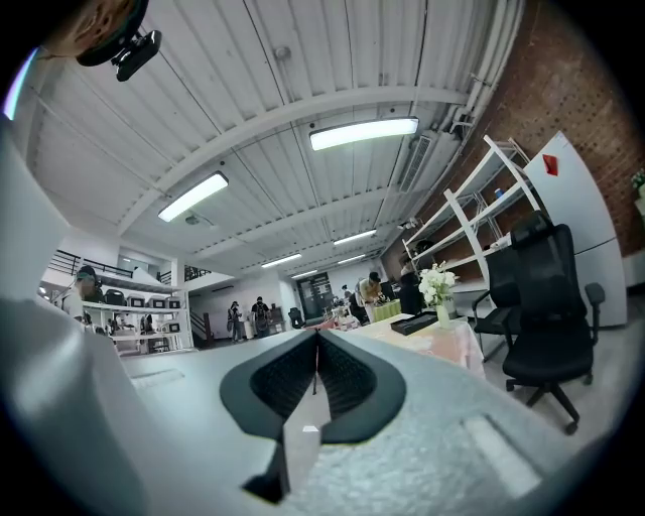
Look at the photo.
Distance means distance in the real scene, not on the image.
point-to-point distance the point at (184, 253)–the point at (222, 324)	2.80 meters
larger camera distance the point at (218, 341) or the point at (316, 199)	the point at (218, 341)
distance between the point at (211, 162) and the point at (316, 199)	1.83 meters
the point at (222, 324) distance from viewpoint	4.43 meters
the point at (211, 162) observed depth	1.48 meters
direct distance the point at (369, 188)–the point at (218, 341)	6.42 meters
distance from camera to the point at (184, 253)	3.02 meters
